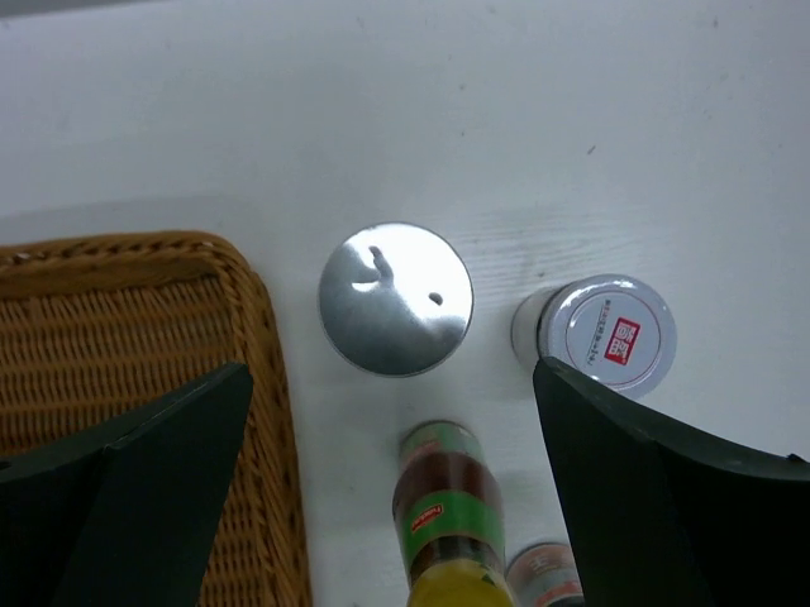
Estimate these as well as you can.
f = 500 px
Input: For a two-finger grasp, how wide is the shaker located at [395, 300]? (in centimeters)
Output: That'd be about 5.8 centimeters.
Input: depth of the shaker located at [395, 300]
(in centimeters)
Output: I'd say 18.6 centimeters.
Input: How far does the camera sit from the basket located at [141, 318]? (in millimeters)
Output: Looks like 326 millimeters.
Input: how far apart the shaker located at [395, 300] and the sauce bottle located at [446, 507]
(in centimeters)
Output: I get 8.1 centimeters.
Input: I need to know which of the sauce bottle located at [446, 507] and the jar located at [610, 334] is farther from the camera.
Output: Looks like the jar.
